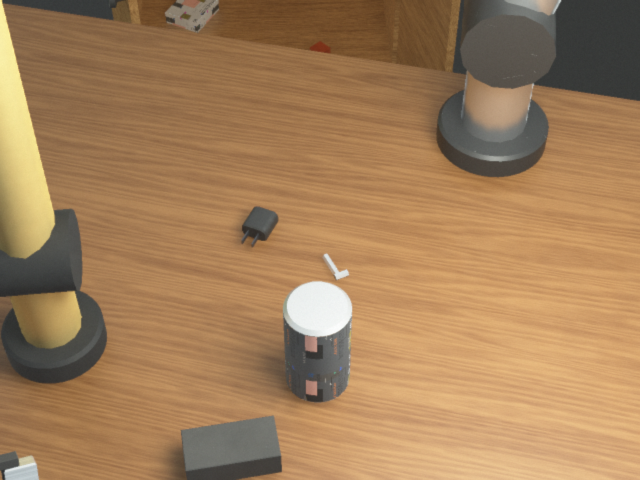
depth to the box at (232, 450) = 105.3 centimeters
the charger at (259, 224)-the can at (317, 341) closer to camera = the can
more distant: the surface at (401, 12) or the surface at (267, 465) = the surface at (401, 12)
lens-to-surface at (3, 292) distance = 104.3 centimeters
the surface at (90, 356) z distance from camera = 113.8 centimeters
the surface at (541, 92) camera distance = 143.6 centimeters
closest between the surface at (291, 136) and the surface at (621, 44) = the surface at (291, 136)
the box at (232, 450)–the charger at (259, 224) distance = 30.0 centimeters
